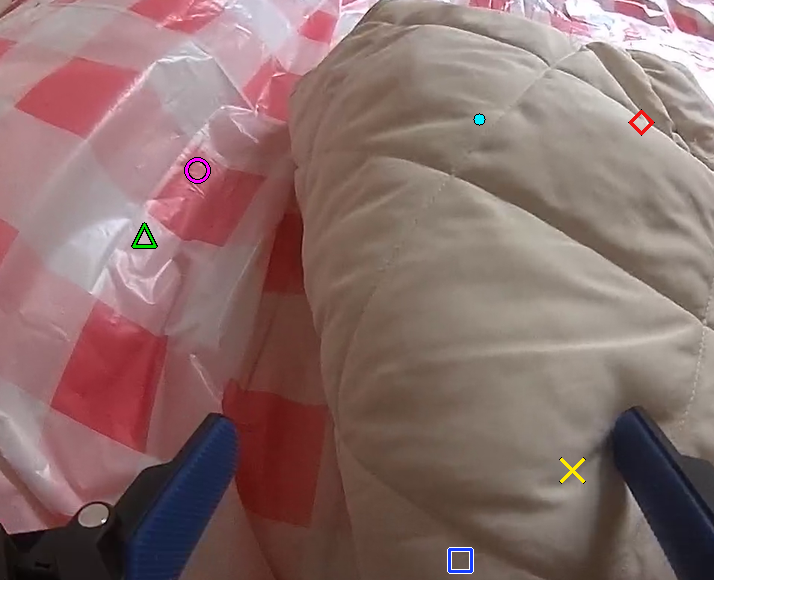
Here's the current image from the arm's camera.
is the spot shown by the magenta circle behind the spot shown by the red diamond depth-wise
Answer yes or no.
Yes.
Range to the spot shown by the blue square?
10.0 centimeters.
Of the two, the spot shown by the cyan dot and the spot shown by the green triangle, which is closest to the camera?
The spot shown by the cyan dot.
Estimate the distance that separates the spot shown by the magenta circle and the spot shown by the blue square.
24.9 centimeters.
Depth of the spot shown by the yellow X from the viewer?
10.2 centimeters.
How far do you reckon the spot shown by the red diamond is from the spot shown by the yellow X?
14.9 centimeters.
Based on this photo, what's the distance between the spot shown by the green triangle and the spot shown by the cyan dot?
18.2 centimeters.
